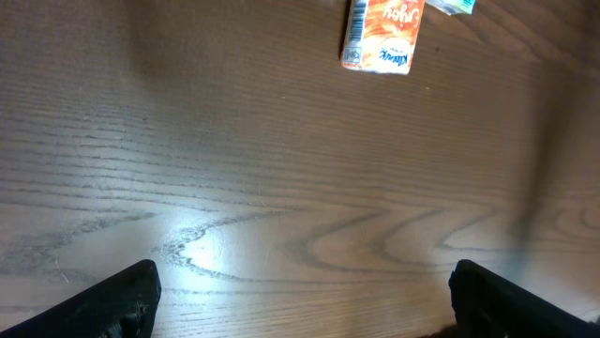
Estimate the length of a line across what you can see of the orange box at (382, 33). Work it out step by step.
Real span: about 5.2 cm
Opposite edges: (348, 28), (415, 39)
Span in the image = sqrt((415 - 348)^2 + (39 - 28)^2) = 68 px
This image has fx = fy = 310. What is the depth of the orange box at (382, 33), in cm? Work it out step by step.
Depth = focal length * real span / span in the image = 310 * 5.2 / 68 = 23.7 cm
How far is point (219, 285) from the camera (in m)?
0.275
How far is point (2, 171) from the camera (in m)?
0.186
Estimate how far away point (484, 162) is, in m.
0.373
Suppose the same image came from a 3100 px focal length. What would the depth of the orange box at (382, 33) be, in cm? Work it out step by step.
Depth = focal length * real span / span in the image = 3100 * 5.2 / 68 = 237.1 cm
